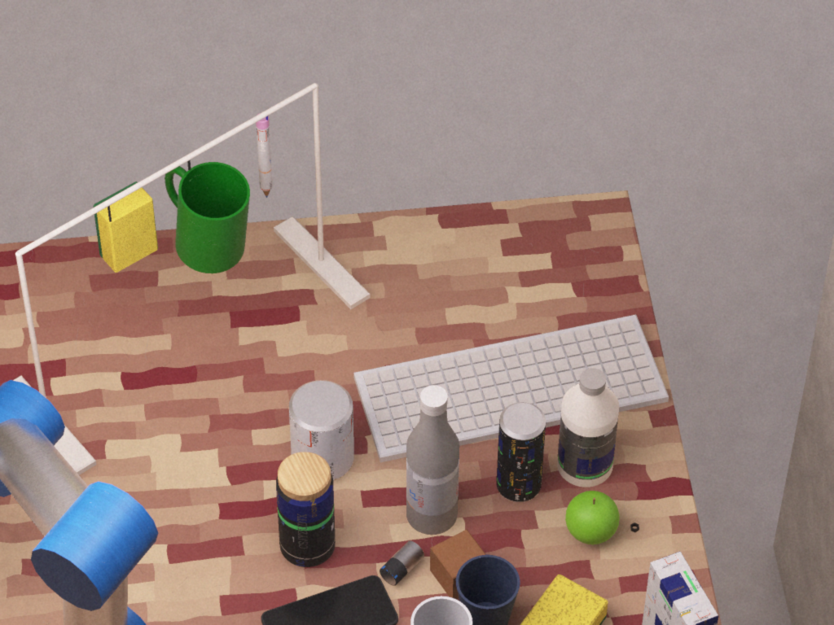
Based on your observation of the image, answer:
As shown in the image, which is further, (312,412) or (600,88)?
(600,88)

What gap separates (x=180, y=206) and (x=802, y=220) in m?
1.802

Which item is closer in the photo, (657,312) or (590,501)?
(590,501)

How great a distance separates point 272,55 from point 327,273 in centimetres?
153.7

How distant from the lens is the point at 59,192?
4701mm

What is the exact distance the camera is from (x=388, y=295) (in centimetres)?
342.2

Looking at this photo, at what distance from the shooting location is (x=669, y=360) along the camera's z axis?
448.6 cm

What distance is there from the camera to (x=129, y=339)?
3.377m

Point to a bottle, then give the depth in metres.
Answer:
[432, 466], 3.094 metres

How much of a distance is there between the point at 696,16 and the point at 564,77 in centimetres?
28.8

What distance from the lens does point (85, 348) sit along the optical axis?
3368 mm

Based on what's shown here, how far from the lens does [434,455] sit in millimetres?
3086

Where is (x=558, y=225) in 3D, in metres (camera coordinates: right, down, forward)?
(0.179, -0.111, 3.495)

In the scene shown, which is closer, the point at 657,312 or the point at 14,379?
the point at 14,379

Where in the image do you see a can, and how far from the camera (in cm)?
(520,452), 314.7 cm

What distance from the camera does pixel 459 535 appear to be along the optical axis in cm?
314.4

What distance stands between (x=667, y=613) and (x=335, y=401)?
0.470 meters

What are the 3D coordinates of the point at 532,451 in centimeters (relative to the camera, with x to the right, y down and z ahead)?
(13.2, 15.9, 315.0)

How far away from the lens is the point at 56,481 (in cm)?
277.8
